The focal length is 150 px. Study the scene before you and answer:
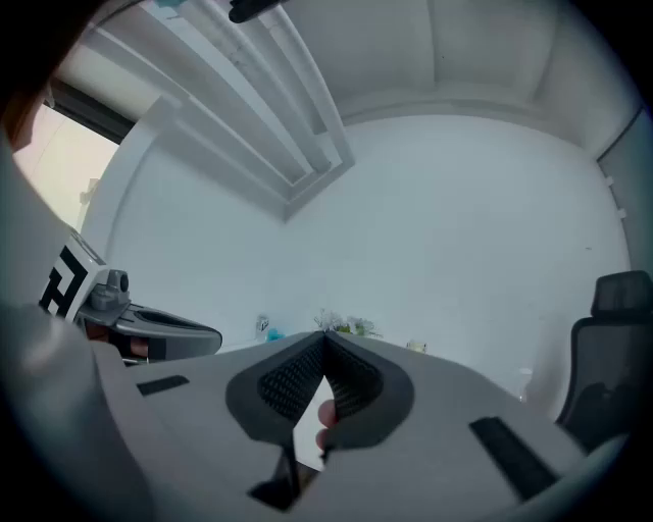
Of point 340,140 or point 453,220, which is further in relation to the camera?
point 340,140

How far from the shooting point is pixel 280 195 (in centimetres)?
109.7

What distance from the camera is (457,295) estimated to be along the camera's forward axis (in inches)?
23.99

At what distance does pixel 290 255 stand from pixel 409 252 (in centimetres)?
75.4

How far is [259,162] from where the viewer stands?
2.946ft

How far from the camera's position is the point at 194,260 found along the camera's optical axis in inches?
22.35

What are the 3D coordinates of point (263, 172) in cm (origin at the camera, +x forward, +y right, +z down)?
(94.1, -44.0, -59.0)

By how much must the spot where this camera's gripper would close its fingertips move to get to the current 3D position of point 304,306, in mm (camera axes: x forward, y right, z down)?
(823, -135, 249)

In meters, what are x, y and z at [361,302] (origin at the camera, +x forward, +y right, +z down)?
(0.798, 0.184, 0.238)

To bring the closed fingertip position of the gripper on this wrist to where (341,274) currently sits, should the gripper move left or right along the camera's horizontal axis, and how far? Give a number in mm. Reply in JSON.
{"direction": "right", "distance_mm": 87}

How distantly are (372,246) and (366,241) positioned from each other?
4.7cm

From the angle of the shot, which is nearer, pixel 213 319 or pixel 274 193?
pixel 213 319

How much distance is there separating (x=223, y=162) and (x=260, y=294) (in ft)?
2.648

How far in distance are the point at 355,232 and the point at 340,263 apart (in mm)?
203

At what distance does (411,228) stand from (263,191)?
953mm

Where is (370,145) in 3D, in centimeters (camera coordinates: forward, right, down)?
(98.9, 32.8, -85.4)

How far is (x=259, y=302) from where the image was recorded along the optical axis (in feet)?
2.988

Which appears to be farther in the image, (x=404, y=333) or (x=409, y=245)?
(x=409, y=245)

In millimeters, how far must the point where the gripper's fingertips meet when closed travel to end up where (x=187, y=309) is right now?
758

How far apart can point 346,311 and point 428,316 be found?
42.4cm

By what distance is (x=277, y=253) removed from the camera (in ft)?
3.507

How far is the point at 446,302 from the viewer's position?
62.6 centimetres

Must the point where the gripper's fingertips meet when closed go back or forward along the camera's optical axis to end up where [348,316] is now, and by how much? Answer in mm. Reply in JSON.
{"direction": "forward", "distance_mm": 703}

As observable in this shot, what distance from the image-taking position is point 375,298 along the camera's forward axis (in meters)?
0.773

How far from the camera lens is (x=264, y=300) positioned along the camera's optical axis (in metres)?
0.949
